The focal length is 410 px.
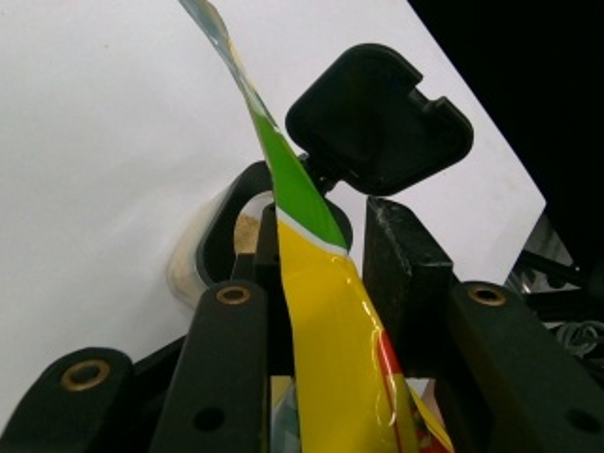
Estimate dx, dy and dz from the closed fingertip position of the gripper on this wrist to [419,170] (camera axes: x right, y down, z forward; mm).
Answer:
(51, -30, 92)

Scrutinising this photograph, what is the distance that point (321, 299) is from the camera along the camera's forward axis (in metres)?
0.082

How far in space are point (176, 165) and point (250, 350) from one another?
23.6cm

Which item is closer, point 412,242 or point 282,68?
point 412,242

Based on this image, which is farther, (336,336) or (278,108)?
(278,108)

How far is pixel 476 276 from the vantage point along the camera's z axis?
401mm

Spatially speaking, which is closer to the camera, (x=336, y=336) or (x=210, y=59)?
(x=336, y=336)

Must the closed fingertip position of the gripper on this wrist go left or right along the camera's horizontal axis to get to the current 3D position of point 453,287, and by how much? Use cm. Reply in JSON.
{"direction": "right", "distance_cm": 2.2}

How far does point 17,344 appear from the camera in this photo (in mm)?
210

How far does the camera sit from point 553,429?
49mm

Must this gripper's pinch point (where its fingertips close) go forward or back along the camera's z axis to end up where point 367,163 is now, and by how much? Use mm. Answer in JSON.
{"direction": "forward", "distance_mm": 101}

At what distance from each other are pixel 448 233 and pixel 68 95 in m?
0.331

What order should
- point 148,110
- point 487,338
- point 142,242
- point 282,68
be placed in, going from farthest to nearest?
point 282,68 > point 148,110 > point 142,242 > point 487,338

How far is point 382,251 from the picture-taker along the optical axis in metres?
0.095

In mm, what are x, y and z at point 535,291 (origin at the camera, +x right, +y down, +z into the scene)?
(818, 229, 1451)

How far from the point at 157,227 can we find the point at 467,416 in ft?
0.744

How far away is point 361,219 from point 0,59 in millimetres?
269

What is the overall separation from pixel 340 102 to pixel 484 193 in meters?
0.302

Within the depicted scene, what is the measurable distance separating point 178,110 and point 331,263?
23.5 centimetres

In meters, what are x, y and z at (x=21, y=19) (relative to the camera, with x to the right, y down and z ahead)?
(-0.172, -0.127, 0.245)

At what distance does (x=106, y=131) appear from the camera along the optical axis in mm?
256

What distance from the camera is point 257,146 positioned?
31.1 centimetres

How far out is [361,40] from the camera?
1.286ft

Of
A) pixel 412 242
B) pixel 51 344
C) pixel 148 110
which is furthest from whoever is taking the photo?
pixel 148 110

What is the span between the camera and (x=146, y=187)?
26.2cm

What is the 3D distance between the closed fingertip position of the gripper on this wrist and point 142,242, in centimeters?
17.8

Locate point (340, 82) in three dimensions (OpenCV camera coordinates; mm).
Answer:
(17, -63, 179)
